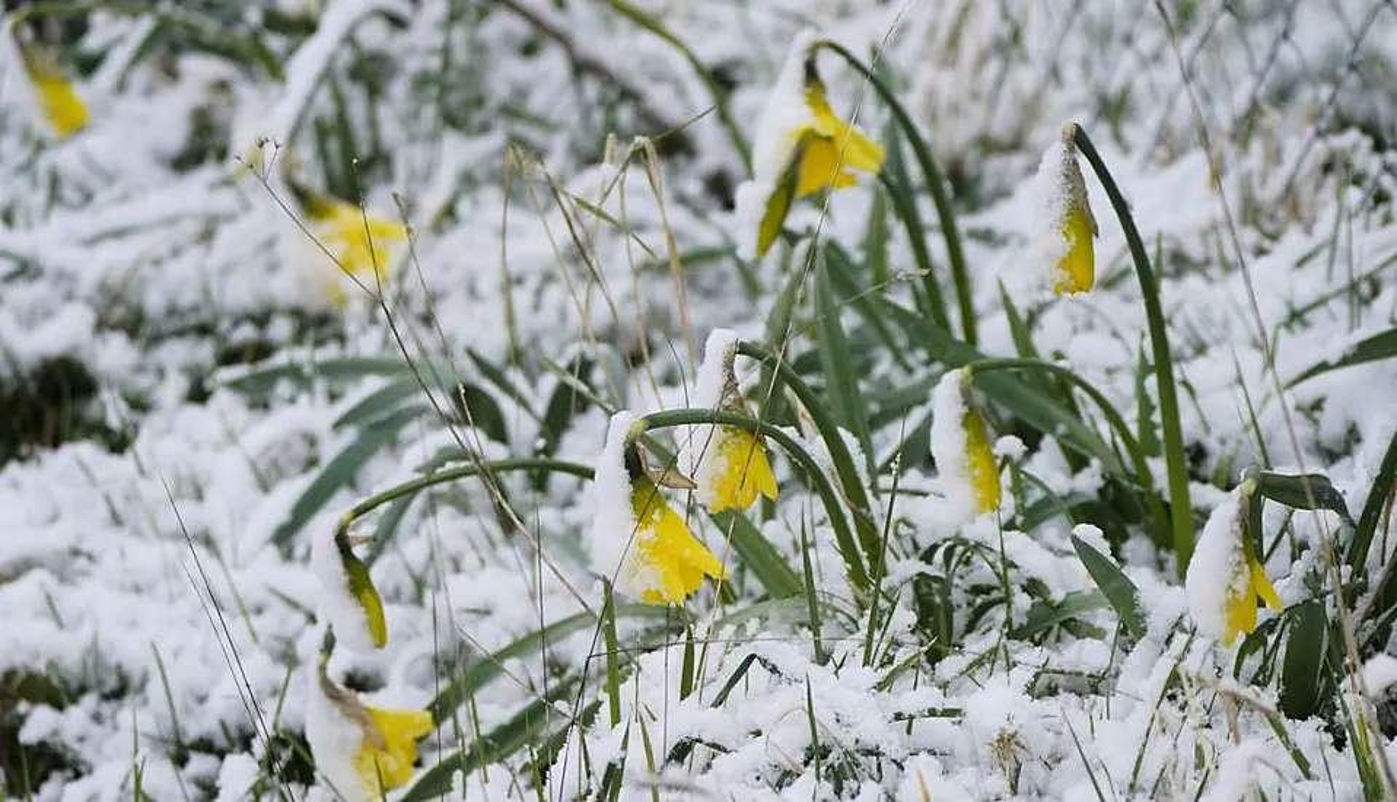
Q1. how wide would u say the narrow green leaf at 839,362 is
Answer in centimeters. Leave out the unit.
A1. 1.3

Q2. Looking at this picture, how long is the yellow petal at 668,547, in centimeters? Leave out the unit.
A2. 4.0

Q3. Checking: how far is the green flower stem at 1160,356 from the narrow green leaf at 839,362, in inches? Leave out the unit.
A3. 5.7

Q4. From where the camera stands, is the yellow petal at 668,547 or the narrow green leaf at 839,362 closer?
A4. yellow petal

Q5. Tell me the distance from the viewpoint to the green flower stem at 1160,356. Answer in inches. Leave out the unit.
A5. 28.4

